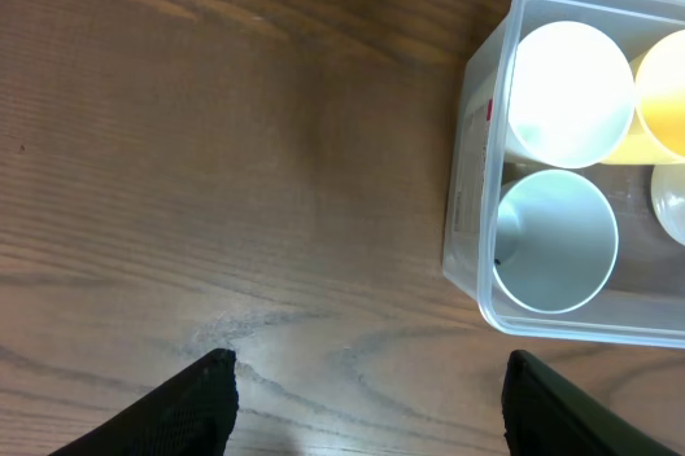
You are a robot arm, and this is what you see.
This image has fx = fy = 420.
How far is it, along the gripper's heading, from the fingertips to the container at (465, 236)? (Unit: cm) About 14.7 cm
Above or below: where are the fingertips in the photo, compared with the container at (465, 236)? Below
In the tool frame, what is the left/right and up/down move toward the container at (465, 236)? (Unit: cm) Right by 5.9 cm / down by 4.3 cm
